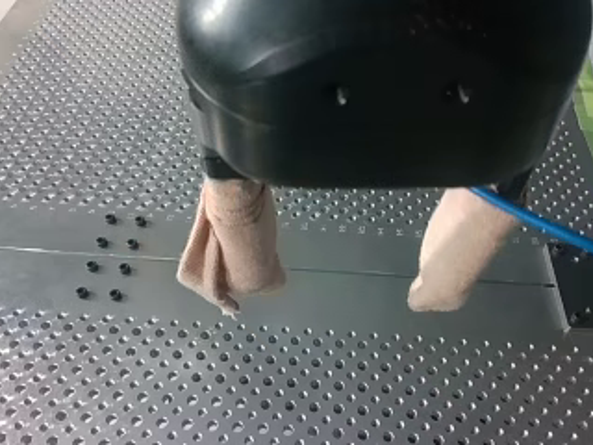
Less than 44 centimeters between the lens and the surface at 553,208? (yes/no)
no
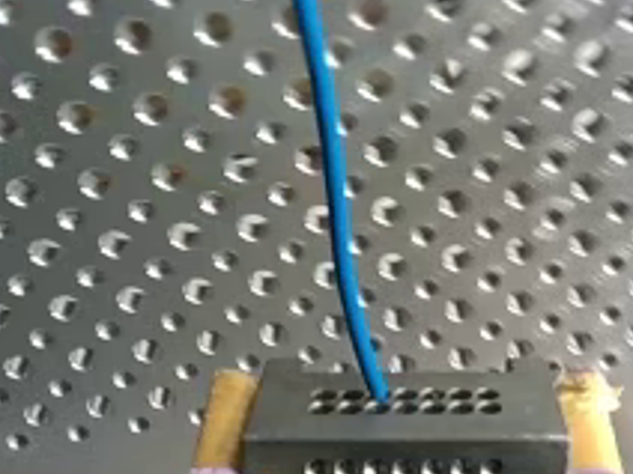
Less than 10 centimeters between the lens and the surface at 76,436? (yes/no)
no
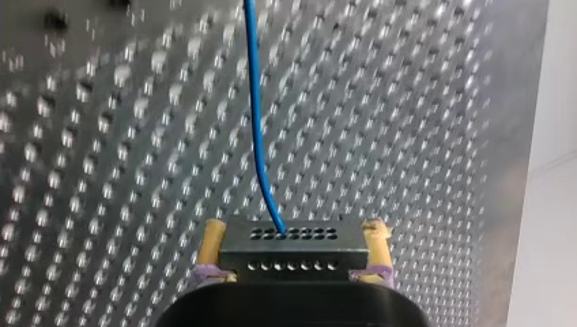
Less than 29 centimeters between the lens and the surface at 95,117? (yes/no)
yes
